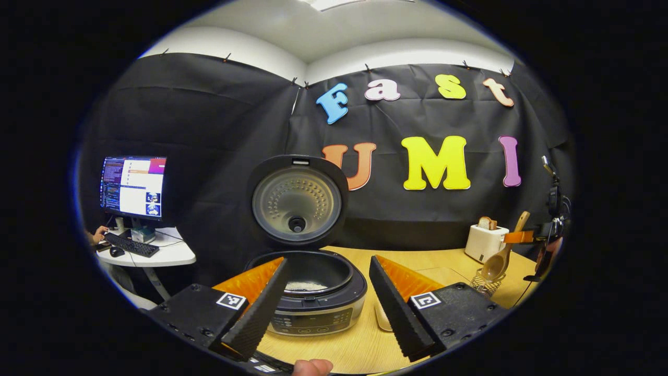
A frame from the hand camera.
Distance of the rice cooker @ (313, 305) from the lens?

15.7 centimetres

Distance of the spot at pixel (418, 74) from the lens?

65.7 centimetres

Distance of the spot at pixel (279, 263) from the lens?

13.1 centimetres

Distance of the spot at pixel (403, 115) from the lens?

72.1 centimetres

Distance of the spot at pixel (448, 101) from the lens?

58.1 centimetres

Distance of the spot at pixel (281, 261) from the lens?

13.5 centimetres

